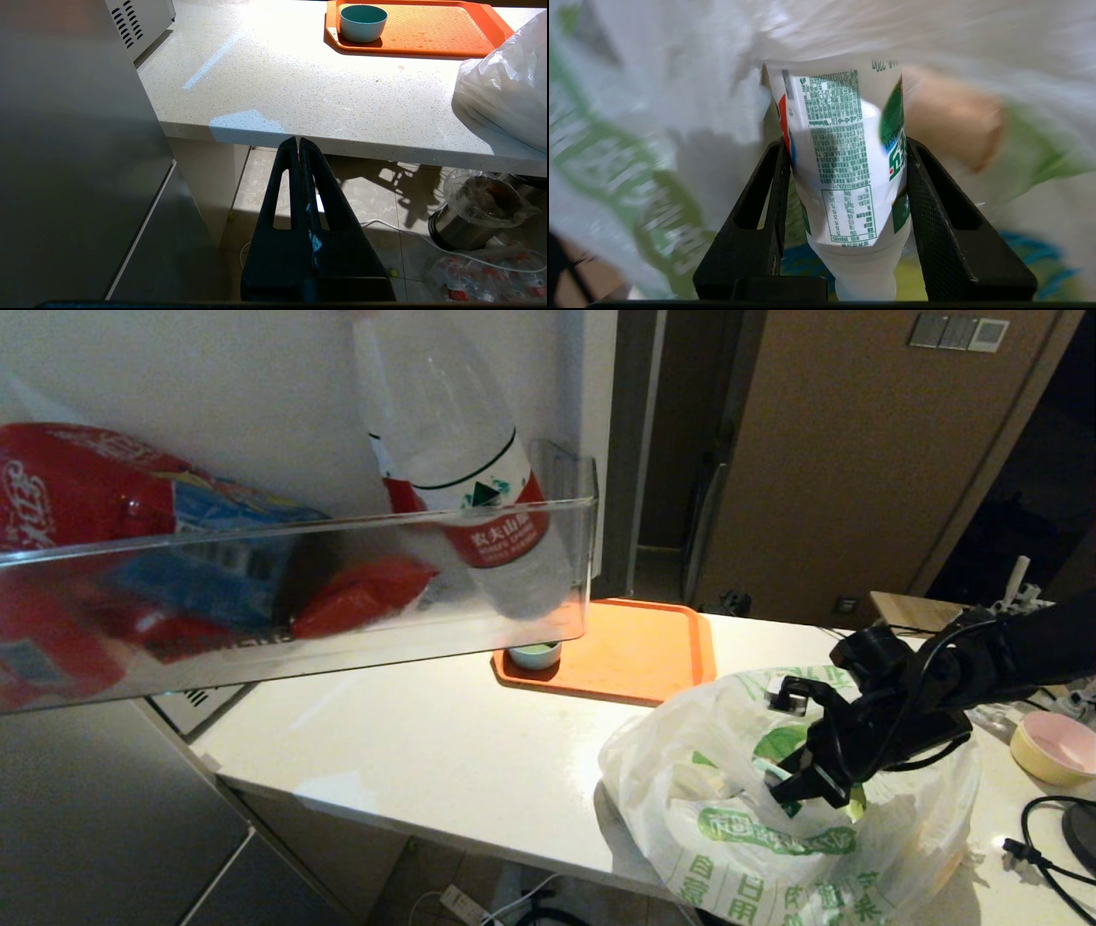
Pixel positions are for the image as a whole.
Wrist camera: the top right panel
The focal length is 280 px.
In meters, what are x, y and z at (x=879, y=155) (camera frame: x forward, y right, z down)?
(0.095, 0.018, 0.000)

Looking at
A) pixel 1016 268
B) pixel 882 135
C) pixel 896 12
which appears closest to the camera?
pixel 1016 268

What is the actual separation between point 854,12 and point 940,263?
0.117m

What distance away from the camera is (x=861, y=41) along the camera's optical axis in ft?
0.459

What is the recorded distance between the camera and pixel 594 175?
0.461 feet

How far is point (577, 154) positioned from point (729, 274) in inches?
5.00

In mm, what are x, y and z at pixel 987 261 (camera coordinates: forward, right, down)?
(69, 41, 27)

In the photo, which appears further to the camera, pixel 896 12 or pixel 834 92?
pixel 896 12

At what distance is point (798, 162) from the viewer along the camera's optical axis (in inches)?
4.06

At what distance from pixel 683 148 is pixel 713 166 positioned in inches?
0.69

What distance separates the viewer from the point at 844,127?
8.9 cm

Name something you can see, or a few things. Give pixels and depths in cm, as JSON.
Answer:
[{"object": "white bottle", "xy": [844, 171], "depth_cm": 9.5}]

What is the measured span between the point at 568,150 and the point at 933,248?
0.173 m

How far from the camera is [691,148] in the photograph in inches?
5.69

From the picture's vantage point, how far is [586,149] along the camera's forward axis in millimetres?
138

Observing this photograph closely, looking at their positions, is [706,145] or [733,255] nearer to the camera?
[733,255]

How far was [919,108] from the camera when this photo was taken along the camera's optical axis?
0.481 feet

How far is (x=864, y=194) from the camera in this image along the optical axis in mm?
100
